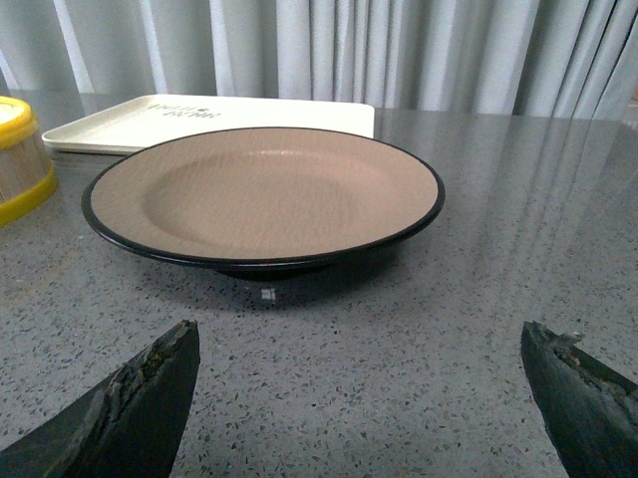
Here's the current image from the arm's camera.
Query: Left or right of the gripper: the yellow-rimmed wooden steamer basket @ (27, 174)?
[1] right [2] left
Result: [2]
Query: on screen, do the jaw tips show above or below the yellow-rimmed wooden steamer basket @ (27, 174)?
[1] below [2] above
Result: [1]
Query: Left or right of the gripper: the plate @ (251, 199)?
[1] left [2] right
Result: [1]
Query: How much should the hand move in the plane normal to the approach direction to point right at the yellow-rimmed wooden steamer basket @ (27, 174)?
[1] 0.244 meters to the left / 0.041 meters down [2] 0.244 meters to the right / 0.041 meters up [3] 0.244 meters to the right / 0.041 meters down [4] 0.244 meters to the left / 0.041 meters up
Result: [1]
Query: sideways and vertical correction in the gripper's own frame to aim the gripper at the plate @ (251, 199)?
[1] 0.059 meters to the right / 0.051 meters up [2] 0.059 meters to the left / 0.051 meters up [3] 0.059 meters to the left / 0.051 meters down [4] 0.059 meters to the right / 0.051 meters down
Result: [3]
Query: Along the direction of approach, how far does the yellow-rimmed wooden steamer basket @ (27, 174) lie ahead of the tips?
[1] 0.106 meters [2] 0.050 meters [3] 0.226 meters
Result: [3]
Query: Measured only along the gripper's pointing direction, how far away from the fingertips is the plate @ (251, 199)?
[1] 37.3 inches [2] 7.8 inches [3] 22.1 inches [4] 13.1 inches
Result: [2]
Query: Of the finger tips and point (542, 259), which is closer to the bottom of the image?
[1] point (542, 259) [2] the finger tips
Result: [2]
